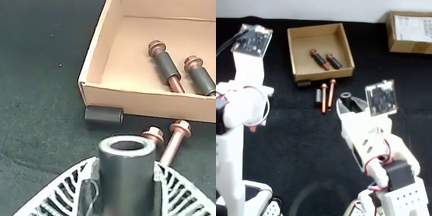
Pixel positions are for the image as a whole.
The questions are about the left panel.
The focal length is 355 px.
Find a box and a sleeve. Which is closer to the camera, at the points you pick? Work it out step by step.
Box: pixel (136, 49), depth ~ 42.0 cm
Sleeve: pixel (126, 204), depth ~ 12.4 cm
Compare the depths: 12.4 < 42.0
Closer: sleeve
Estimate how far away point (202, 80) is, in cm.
36.0
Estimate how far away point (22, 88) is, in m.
0.401
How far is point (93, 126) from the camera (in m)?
0.362
